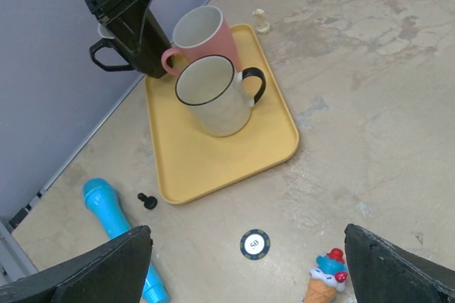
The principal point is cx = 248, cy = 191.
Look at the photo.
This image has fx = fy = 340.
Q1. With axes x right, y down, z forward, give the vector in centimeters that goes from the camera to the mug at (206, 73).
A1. [-6.2, -17.4, 49.9]

